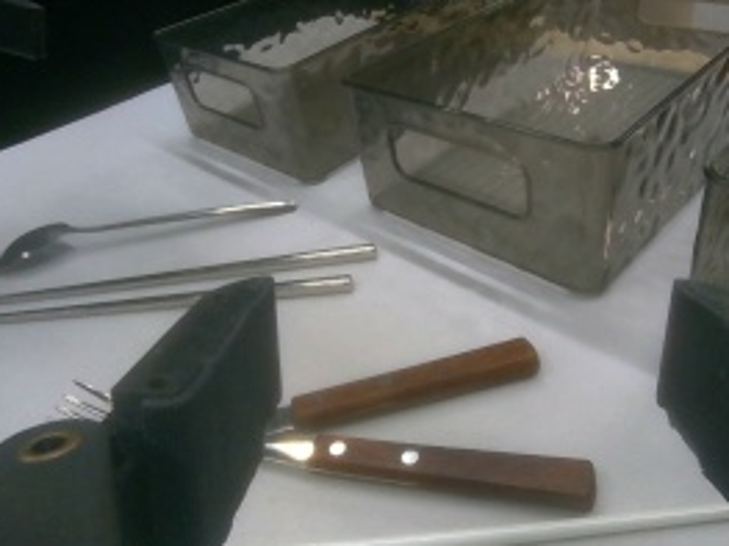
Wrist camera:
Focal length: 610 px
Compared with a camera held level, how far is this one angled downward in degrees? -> 38 degrees.
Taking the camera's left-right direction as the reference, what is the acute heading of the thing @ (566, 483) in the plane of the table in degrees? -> 16 degrees.
